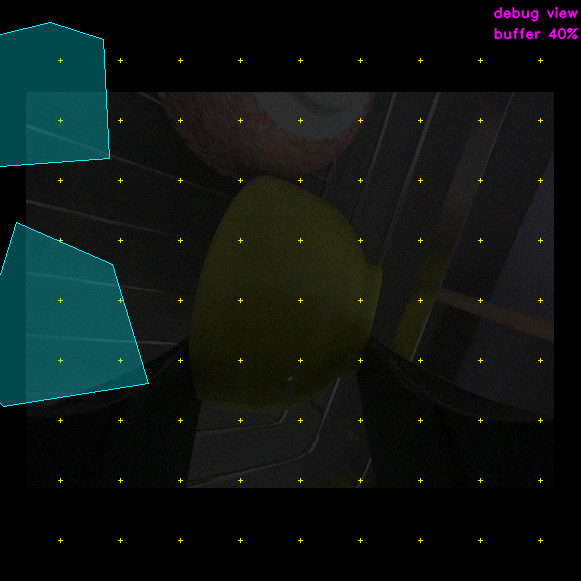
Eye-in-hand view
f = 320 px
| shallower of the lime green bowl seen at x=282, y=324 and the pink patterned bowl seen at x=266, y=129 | the lime green bowl |
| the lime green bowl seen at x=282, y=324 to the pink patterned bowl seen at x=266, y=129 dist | 0.08 m |
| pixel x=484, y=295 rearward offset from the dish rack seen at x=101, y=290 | 0.25 m |
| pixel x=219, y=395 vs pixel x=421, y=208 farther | pixel x=421, y=208 |
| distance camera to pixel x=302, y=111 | 0.13 m |
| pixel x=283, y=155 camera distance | 0.15 m |
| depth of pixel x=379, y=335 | 0.33 m |
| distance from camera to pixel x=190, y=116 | 0.14 m |
